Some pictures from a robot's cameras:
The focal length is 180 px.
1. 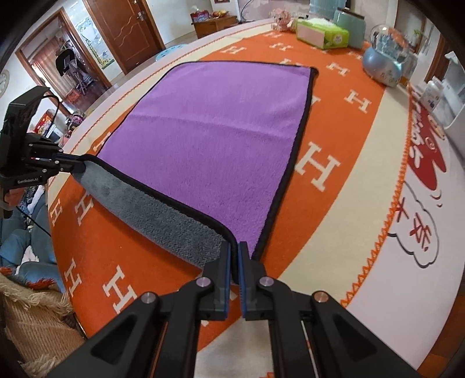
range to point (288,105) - 0.205 metres.
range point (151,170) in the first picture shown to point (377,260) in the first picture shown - 0.274 metres.
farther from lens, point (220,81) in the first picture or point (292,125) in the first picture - Point (220,81) in the first picture.
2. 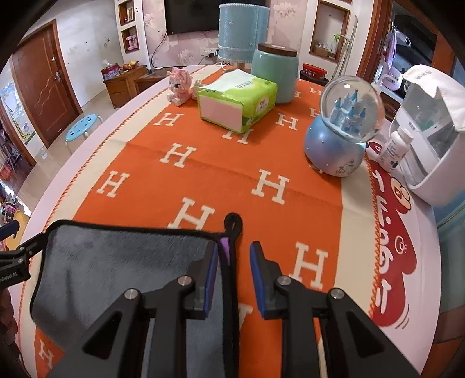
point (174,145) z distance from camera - 0.273 metres.
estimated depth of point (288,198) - 0.225 metres.
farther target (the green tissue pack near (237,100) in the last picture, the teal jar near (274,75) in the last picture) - The teal jar.
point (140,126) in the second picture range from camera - 0.309 metres.
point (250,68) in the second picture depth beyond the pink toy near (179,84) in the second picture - 0.122 metres.
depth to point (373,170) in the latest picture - 0.267 metres.
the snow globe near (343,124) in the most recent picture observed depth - 0.192 metres.
